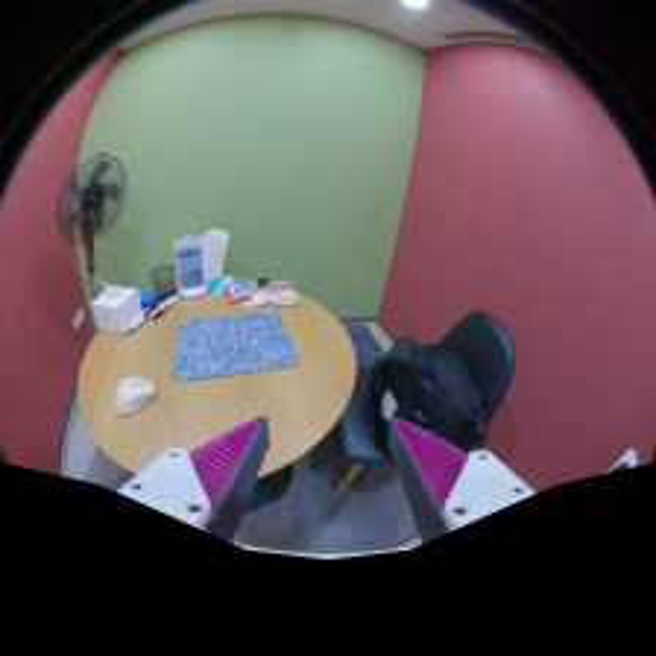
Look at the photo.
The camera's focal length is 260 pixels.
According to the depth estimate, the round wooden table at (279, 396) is 50.9 cm from the camera.
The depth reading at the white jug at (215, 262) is 114.6 cm.
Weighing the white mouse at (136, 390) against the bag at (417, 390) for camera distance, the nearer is the white mouse.
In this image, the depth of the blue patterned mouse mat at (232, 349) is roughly 60.4 cm.
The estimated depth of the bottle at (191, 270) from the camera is 76.2 cm.
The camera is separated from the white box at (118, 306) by 53.3 cm.
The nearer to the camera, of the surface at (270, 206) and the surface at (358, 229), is the surface at (270, 206).
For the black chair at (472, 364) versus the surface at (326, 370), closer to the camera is the surface at (326, 370).
